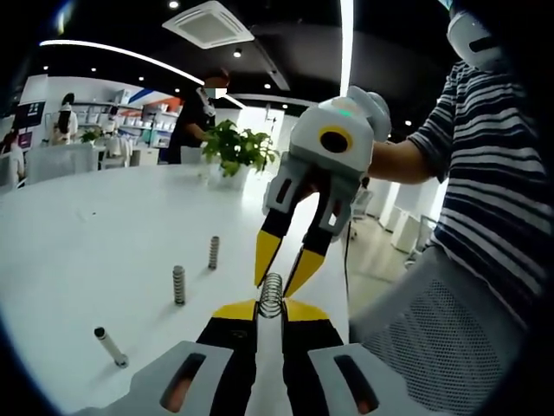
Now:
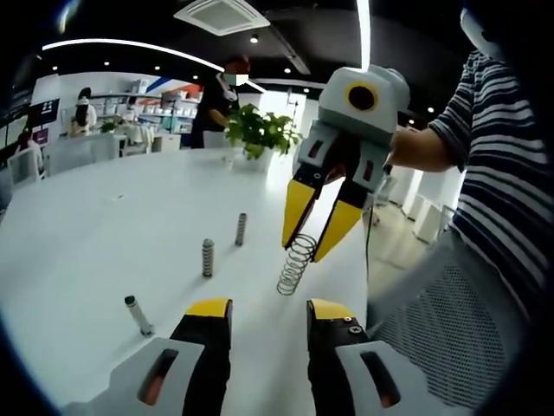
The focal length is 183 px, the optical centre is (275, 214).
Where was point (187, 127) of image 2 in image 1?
[165, 142]
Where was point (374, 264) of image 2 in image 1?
[353, 278]
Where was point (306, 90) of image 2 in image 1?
[285, 106]
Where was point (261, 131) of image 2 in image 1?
[238, 148]
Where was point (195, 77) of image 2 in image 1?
[176, 90]
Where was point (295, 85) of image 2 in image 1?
[274, 101]
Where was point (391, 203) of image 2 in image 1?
[368, 216]
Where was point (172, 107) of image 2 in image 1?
[152, 119]
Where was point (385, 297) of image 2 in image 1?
[368, 317]
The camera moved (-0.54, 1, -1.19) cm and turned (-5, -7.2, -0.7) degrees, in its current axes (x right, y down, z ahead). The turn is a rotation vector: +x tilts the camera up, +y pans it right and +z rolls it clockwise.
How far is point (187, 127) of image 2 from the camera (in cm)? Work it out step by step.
Match in image 1: (165, 142)
Lens distortion: too large to triangulate
Estimated depth: about 403.3 cm
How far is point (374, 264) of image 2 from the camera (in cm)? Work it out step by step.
Match in image 1: (353, 278)
Lens distortion: too large to triangulate
Estimated depth: about 188.1 cm
